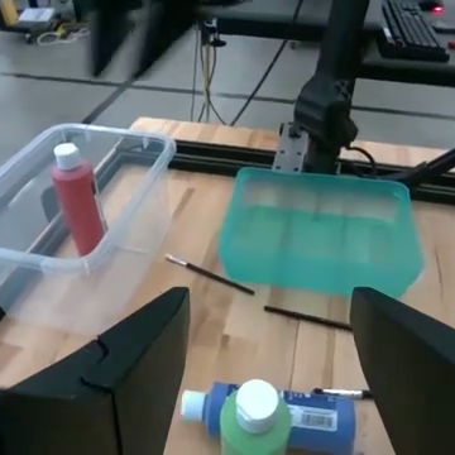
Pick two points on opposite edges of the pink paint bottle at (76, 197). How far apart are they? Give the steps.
True span ≈ 4.2 cm
Edge pixels: (59, 202), (94, 193)
Span in pixels = √((94 − 59)² + (202 − 193)²) = 36 px
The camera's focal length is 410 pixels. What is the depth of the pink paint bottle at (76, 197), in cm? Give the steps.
Depth = focal length × true span ÷ span in pixels = 410 × 4.2 ÷ 36 = 47.8 cm
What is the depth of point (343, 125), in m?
0.639
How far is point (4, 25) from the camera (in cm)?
383.7
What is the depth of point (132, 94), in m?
3.022
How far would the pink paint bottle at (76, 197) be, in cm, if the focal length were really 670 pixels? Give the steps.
Depth = focal length × true span ÷ span in pixels = 670 × 4.2 ÷ 36 = 78.2 cm
